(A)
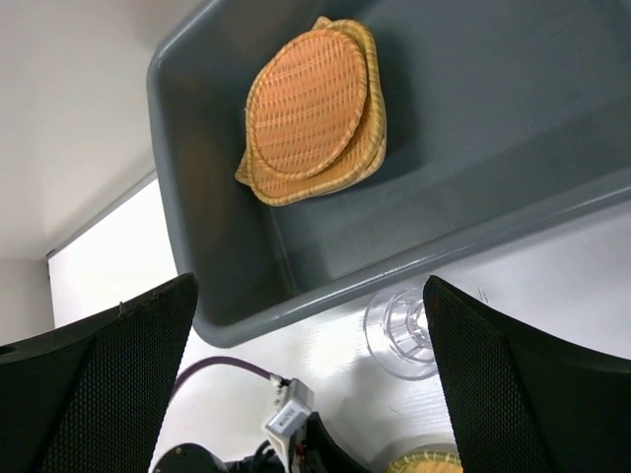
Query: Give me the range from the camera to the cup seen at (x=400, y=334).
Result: Roughly 42.9 cm
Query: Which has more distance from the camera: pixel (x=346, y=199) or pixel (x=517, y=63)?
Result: Pixel (x=346, y=199)
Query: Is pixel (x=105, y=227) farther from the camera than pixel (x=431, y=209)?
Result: Yep
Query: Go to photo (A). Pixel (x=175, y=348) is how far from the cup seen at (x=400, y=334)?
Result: Roughly 33.7 cm
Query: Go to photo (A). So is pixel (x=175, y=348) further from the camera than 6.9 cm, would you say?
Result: Yep
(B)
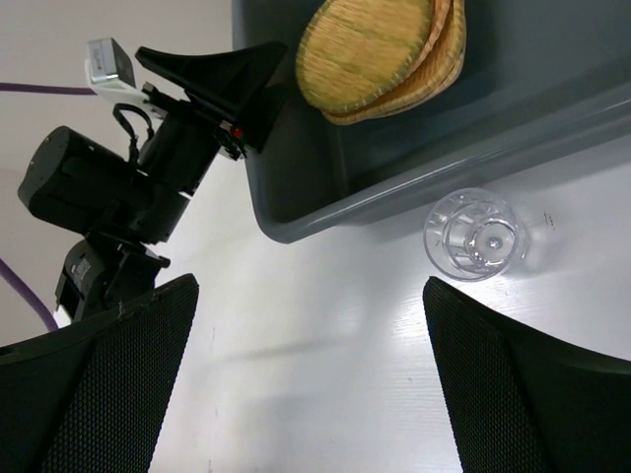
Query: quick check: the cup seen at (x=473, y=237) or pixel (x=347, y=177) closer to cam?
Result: The cup seen at (x=473, y=237)
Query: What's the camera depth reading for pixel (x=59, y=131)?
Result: Roughly 28.6 cm
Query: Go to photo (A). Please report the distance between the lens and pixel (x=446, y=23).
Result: Roughly 42.9 cm
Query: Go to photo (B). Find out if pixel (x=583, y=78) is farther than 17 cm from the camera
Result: Yep
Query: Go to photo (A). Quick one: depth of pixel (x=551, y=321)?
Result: Roughly 35.4 cm
